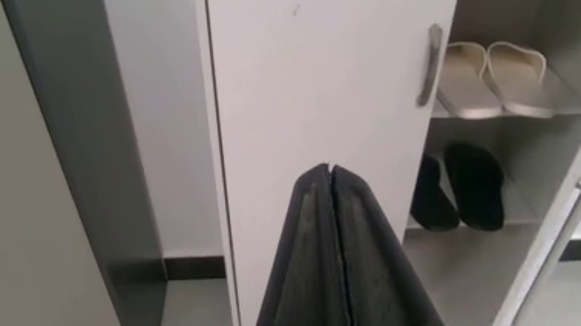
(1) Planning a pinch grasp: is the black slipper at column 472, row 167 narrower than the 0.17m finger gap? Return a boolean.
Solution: True
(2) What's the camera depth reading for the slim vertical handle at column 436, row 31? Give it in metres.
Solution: About 0.516m from the camera.
